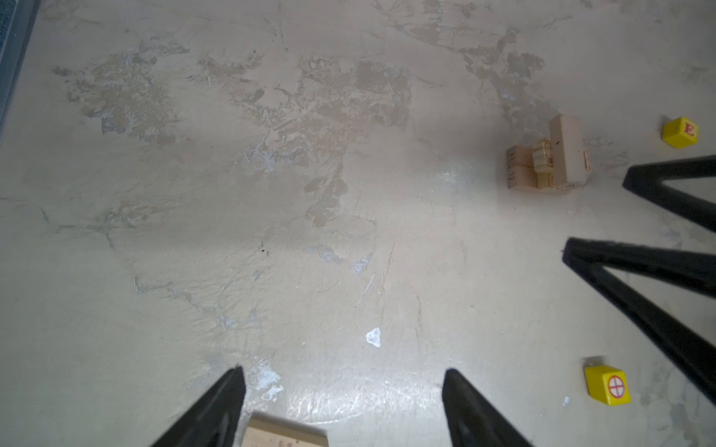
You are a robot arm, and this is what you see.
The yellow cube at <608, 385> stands 2 cm high.
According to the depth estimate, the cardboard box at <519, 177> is 30 cm from the camera.
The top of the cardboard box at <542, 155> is 4 cm above the floor.
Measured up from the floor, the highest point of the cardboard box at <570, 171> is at 6 cm.
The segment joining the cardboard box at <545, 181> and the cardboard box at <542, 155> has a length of 3 cm.
